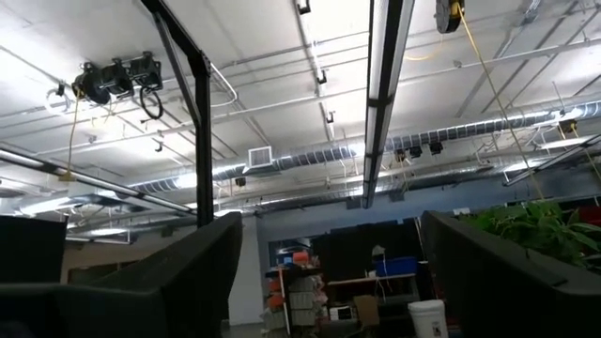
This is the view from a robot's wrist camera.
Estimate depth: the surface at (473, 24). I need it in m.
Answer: 2.52
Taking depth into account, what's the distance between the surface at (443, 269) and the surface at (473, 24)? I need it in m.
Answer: 3.07
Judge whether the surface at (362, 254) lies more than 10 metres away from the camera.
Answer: no
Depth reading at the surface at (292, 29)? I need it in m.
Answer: 2.38
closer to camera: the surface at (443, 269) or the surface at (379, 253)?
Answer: surface at (443, 269)
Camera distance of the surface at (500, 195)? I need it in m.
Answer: 4.61
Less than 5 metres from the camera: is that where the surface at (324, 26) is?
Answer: yes
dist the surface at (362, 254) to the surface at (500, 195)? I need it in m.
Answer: 2.34
